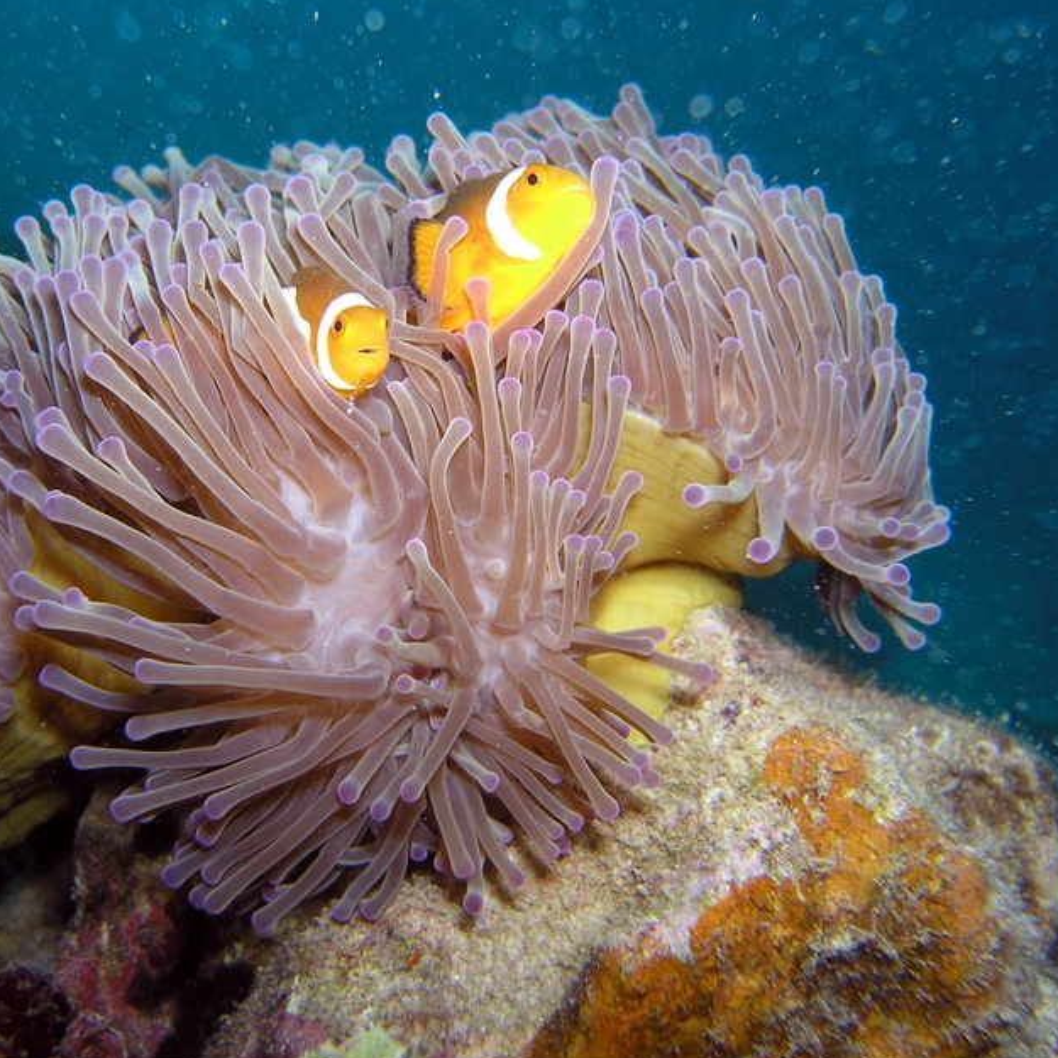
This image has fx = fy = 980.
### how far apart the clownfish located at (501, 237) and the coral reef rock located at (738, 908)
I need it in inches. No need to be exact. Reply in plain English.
Somewhere around 10 inches.

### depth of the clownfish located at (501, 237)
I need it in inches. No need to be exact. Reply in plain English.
15 inches from the camera.

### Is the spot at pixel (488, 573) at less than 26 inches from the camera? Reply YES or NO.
YES

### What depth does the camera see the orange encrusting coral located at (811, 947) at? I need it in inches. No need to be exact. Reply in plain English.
14 inches, roughly.

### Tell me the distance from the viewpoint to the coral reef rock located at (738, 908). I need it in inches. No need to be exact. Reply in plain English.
The camera is 14 inches from the coral reef rock located at (738, 908).

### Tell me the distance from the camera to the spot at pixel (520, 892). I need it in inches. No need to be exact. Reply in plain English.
The depth is 16 inches.

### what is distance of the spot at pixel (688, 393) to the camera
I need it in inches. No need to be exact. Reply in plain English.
Close to 16 inches.

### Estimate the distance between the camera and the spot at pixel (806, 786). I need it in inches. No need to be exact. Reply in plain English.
Close to 14 inches.

